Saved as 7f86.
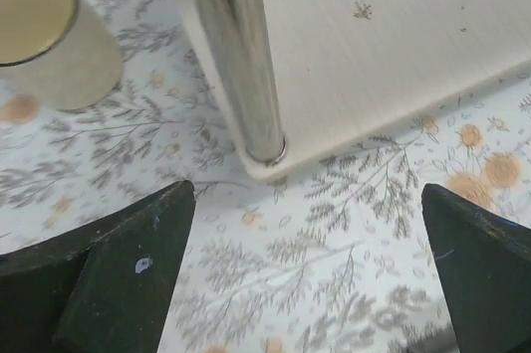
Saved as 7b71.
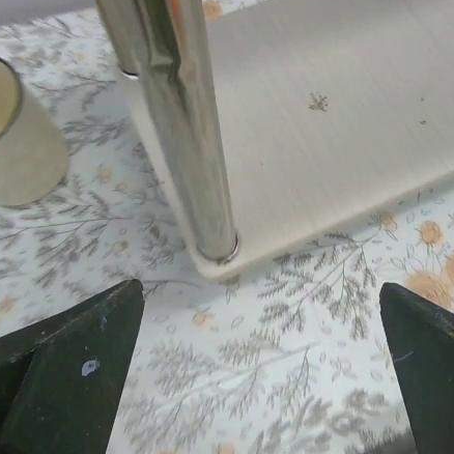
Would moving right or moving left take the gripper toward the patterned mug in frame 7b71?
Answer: left
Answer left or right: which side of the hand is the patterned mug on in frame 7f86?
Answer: left
